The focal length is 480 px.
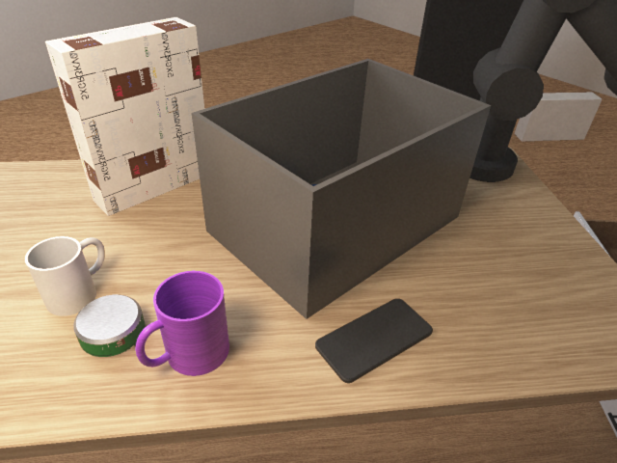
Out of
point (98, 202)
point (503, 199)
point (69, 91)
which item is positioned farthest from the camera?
point (503, 199)

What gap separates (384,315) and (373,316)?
0.016 m

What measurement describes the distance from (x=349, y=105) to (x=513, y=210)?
371 millimetres

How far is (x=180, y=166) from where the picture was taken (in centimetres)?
90.6

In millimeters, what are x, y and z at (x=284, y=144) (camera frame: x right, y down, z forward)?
(-42, -154, 843)

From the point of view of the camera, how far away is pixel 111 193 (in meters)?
0.831

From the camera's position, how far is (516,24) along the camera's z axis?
843 millimetres

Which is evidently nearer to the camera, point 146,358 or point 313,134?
point 146,358

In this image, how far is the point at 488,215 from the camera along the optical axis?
0.894 metres

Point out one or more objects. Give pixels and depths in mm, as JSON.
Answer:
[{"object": "mug", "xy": [67, 279], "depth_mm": 637}, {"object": "box", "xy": [132, 108], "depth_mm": 782}, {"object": "phone", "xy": [372, 340], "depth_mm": 648}, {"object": "can", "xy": [109, 325], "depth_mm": 617}]

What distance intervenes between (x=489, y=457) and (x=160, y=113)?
4.198 feet

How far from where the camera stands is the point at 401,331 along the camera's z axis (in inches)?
26.06

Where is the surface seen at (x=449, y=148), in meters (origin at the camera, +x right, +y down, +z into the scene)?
(0.214, -0.127, 0.724)

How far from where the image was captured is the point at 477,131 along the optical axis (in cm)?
76.3

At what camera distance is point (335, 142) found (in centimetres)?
93.9

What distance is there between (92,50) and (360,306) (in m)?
0.541

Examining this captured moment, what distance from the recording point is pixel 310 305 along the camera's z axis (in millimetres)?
671

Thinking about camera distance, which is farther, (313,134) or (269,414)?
(313,134)
